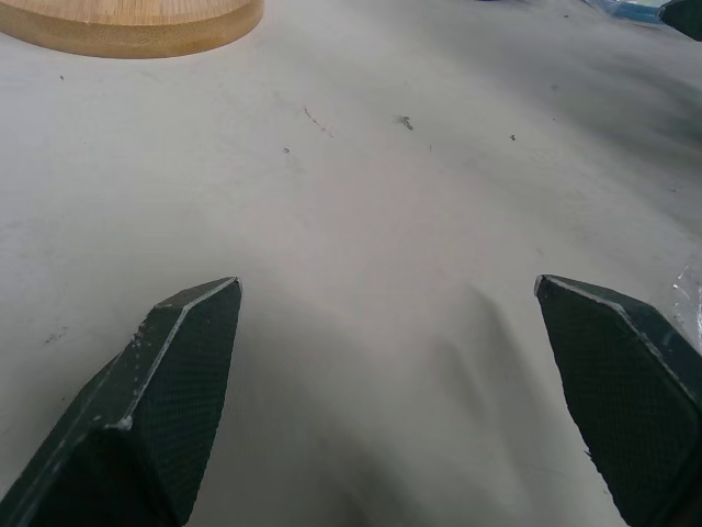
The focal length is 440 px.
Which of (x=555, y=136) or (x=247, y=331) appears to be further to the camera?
(x=555, y=136)

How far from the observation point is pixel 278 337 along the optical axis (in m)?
0.107

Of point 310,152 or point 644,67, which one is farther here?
point 644,67

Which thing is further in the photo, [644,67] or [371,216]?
[644,67]

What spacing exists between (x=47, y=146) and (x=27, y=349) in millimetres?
72

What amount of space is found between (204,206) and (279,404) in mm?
64

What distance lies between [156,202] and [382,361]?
7.9 cm

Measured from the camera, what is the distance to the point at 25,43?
0.561 ft

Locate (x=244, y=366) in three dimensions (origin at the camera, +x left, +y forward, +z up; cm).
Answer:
(2.5, 10.1, -2.3)

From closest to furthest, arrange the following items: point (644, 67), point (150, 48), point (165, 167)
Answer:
1. point (165, 167)
2. point (150, 48)
3. point (644, 67)

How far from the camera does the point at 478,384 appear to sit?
0.108m

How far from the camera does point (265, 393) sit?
9.8 cm

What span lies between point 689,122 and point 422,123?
0.499 ft

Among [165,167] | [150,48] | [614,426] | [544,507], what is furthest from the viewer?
[150,48]

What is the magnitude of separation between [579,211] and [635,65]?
0.542 ft

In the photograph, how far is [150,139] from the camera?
0.473 ft

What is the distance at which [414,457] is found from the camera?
0.314 feet

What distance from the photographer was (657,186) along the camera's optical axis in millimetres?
179

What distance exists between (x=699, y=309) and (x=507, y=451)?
90mm

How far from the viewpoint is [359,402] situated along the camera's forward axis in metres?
0.101

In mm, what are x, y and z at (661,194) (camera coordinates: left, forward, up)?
(-128, 176, 29)

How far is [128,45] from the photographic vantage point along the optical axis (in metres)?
0.174

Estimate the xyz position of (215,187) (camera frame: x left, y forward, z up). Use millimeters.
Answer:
(42, 135, 25)
